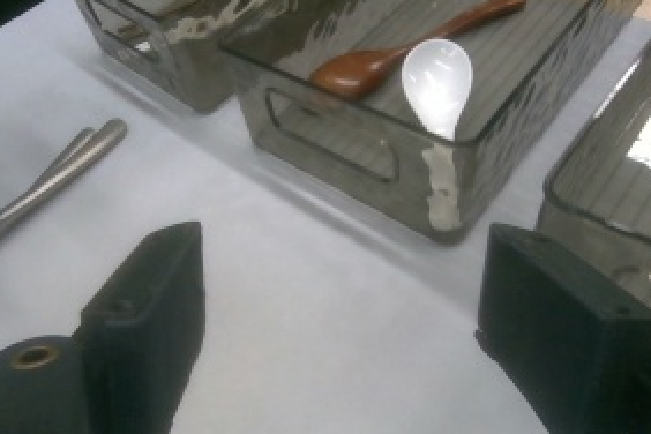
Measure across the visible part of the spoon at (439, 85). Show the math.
True span: about 4.2 cm
Edge pixels: (403, 73), (468, 96)
Apparent span = sqrt((468 - 403)^2 + (96 - 73)^2) = 69 px
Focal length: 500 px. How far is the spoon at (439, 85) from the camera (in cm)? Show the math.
Depth = focal length * true span / apparent span = 500 * 4.2 / 69 = 30.4 cm
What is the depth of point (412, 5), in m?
0.391
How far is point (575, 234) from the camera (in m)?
0.181
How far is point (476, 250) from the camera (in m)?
0.257
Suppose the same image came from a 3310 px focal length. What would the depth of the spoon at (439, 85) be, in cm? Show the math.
Depth = focal length * true span / apparent span = 3310 * 4.2 / 69 = 201.5 cm
